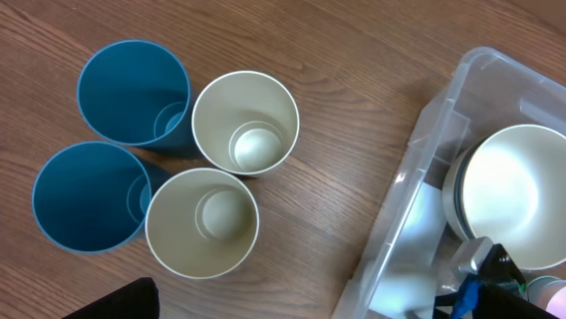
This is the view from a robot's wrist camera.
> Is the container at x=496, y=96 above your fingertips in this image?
yes
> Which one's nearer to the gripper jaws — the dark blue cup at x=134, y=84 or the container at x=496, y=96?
dark blue cup
